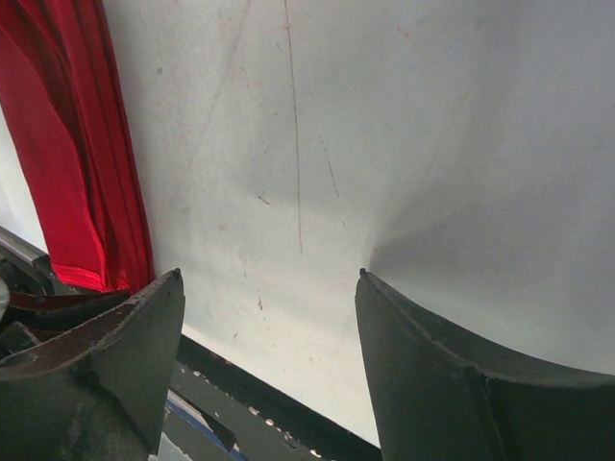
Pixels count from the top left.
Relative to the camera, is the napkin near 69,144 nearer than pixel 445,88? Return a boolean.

False

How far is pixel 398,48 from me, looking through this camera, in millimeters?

Close to 116 mm.

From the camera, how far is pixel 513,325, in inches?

About 5.1 in.

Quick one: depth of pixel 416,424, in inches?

3.5 in, roughly.

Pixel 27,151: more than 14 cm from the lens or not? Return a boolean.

True

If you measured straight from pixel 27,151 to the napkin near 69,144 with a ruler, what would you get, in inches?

About 2.6 in, straight-line.

